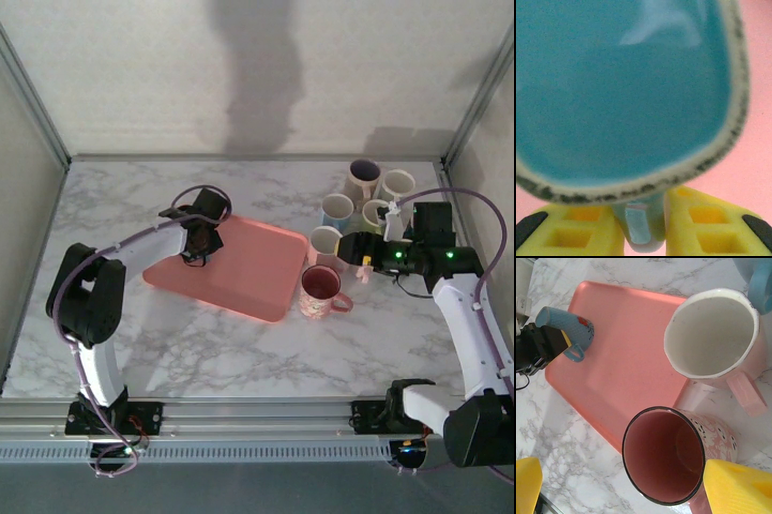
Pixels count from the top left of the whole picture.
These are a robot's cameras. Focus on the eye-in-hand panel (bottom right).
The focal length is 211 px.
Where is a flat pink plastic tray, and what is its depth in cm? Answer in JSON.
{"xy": [627, 364], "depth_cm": 38.7}
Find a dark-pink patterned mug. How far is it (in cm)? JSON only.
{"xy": [664, 455], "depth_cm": 26.8}
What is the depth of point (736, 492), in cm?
6.8
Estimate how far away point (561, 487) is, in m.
0.461
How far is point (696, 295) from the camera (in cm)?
19.7
